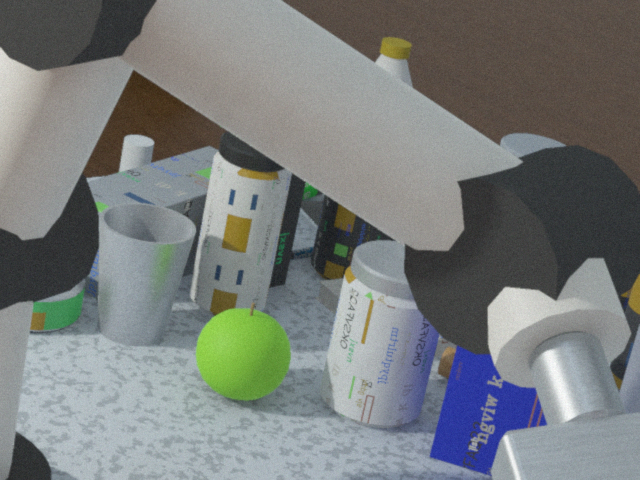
Less than 0.6 meters from the camera: is that where the cup at x=140, y=270 is? (Y/N) N
At what distance from the camera does the jar at x=378, y=342 appear? approx. 1.30 meters
how far away is pixel x=339, y=269 from the camera in this shot approx. 1.55 meters
Pixel x=207, y=169 is how far from the camera? approx. 1.55 meters
Let me check the distance from the cup at x=140, y=270 to the jar at x=378, y=342. approx. 0.19 meters
Ranking pixel x=215, y=175 and pixel x=87, y=224 by distance from the camera, which comes out farther? pixel x=215, y=175
Estimate the camera's range to pixel x=582, y=62. approx. 5.57 meters
